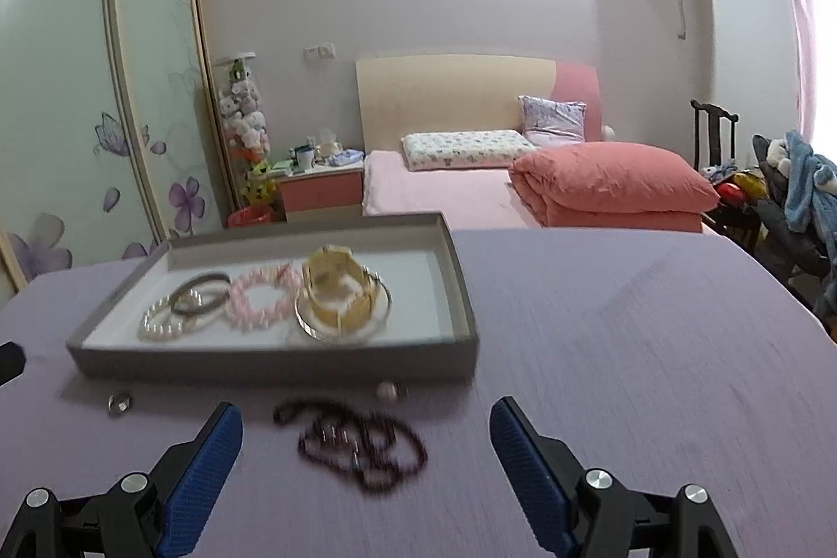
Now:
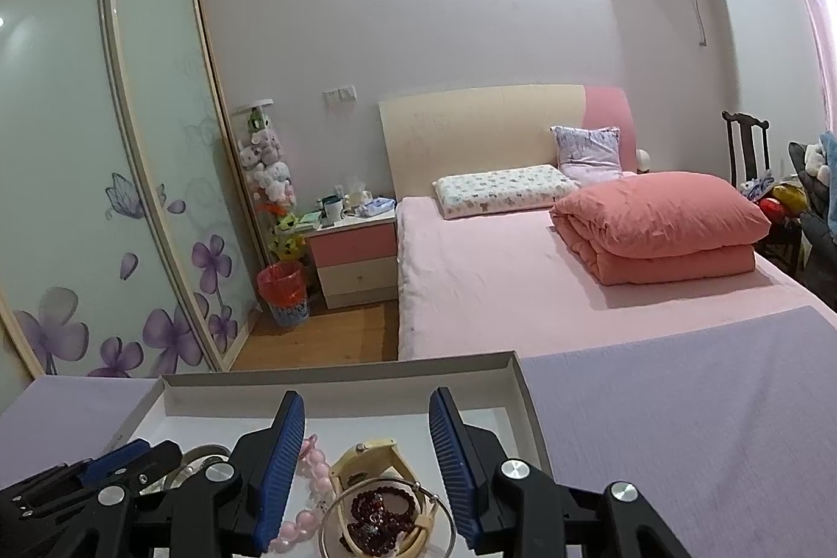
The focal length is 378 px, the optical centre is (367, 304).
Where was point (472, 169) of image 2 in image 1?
[439, 129]
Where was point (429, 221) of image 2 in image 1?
[394, 172]
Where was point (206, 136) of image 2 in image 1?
[189, 84]
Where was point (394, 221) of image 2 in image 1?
[361, 171]
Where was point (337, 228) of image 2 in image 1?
[307, 175]
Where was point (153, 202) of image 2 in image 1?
[137, 142]
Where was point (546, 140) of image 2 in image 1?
[513, 108]
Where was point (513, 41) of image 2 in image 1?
[491, 14]
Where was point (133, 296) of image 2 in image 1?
[114, 227]
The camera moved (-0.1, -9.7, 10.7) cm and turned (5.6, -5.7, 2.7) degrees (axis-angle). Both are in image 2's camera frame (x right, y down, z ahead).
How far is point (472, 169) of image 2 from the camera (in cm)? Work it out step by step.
Same point in image 1: (439, 129)
Lens distortion: too large to triangulate
Depth by eye ~ 187.8 cm
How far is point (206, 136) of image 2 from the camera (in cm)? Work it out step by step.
Same point in image 1: (189, 84)
Lens distortion: too large to triangulate
Depth by eye ~ 172.8 cm
